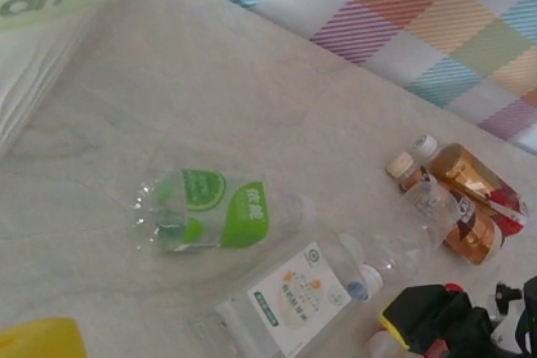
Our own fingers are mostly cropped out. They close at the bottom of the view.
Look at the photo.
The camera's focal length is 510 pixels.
The bottle seen at (189, 209): how far in front of the fingers, along the direction the hand points (centimetres)?
about 25 cm
What's the camera's distance to the green label seen at (246, 220) (centimetres)?
about 40 cm
Please report the left/right offset of the green label seen at (246, 220) from the gripper. Use centimetres.
left 7 cm
From the jaws, how far left or right is the bottle seen at (189, 209) (centimetres)?
left 10 cm
